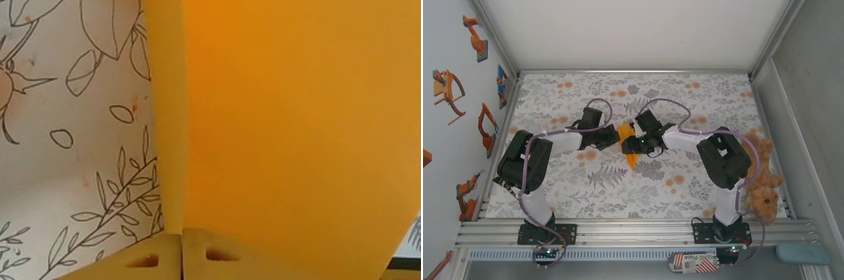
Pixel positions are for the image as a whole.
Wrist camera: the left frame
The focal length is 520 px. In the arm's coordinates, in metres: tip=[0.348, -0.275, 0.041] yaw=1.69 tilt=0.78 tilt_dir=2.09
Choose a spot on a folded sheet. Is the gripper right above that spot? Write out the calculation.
Folded sheet: at (321, 93)
Going straight down, the gripper lands at: (92, 206)
Offset right in the image ~ 0.030 m
Offset up in the image ~ 0.028 m
Image right, in the arm's axes = (cos(yaw), sin(yaw)) = (cos(1.69), sin(1.69)) = (-0.119, 0.993)
Image up, in the arm's axes = (-sin(yaw), cos(yaw)) = (-0.993, -0.119)
Move = offset right * image right + offset up * image up = 0.030 * (-0.119, 0.993) + 0.028 * (-0.993, -0.119) = (-0.031, 0.026) m
New position = tip + move = (0.348, -0.275) + (-0.031, 0.026) = (0.317, -0.249) m
Length of the move = sqrt((-0.031)**2 + 0.026**2) = 0.040 m
Lined up (within 0.02 m)? 0.040 >= 0.02, so no
